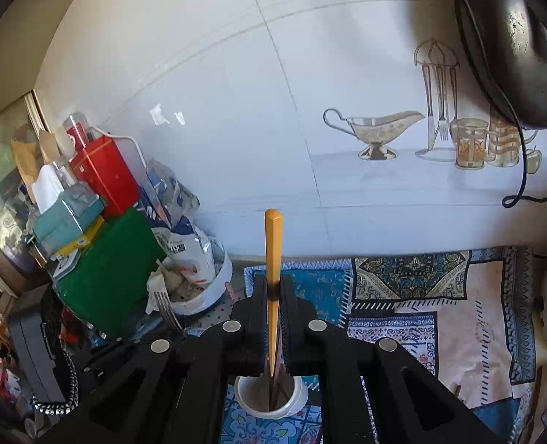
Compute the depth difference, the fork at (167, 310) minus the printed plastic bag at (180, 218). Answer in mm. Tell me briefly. 58 millimetres behind.
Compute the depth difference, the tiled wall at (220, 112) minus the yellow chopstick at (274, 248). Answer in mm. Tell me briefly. 204 millimetres behind.
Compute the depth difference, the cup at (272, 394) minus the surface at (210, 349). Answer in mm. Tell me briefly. 198 millimetres behind.
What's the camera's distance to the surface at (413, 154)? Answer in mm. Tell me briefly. Maybe 257 millimetres.
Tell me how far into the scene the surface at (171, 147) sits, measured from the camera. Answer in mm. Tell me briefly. Roughly 385 millimetres from the viewpoint.
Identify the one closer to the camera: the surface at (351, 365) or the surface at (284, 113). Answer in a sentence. It looks like the surface at (351, 365) is nearer.
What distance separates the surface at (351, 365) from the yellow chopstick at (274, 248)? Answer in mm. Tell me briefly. About 64 millimetres.
